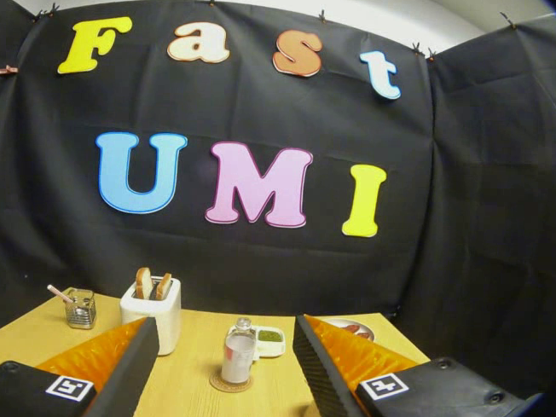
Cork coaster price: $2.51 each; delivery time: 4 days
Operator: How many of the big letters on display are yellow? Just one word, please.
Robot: Two
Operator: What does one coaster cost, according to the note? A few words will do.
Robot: $2.51 each
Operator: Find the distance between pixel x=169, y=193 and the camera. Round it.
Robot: 0.85 metres or so.
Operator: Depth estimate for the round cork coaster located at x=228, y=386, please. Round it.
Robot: Somewhere near 0.46 metres.
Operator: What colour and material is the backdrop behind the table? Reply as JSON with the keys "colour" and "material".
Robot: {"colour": "black", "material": "cloth"}
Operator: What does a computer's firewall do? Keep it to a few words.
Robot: Blocks unwanted network traffic
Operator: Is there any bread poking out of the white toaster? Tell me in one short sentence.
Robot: Yes, there is bread sticking out of the toaster.
